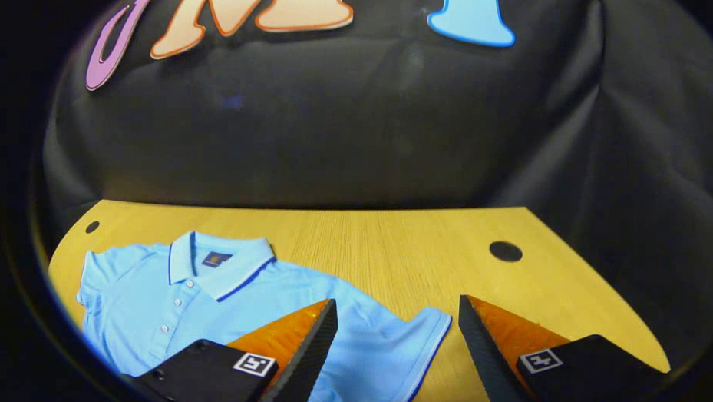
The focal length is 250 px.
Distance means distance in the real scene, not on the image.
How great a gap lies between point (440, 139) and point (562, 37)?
42.2 cm

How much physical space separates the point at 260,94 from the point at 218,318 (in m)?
0.346

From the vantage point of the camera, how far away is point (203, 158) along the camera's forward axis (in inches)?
14.63

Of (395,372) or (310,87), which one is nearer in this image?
(395,372)

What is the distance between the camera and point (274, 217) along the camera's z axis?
0.411 meters

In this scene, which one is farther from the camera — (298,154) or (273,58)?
(298,154)

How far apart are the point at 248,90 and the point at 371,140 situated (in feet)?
0.739

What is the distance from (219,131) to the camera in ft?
1.150

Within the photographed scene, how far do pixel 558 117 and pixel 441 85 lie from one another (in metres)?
0.312

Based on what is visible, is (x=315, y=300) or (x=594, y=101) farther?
(x=594, y=101)

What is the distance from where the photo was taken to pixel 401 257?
0.316 meters

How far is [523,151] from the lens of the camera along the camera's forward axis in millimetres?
419

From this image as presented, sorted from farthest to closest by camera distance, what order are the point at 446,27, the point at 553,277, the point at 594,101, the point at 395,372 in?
the point at 594,101, the point at 446,27, the point at 553,277, the point at 395,372

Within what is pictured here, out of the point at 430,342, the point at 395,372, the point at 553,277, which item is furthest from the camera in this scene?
the point at 553,277

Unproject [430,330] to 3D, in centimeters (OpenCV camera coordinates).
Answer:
(6.6, 14.6, 20.4)

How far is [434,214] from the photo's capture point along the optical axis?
0.412 meters

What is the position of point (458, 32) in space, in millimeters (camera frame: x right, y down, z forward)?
(151, -315, 285)

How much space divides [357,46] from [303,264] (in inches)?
14.12

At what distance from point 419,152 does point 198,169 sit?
0.405m

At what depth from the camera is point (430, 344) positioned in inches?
7.35

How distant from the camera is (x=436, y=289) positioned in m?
0.258

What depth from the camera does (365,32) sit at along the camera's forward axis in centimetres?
28.8

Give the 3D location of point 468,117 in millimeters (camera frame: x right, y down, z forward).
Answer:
(191, -166, 372)
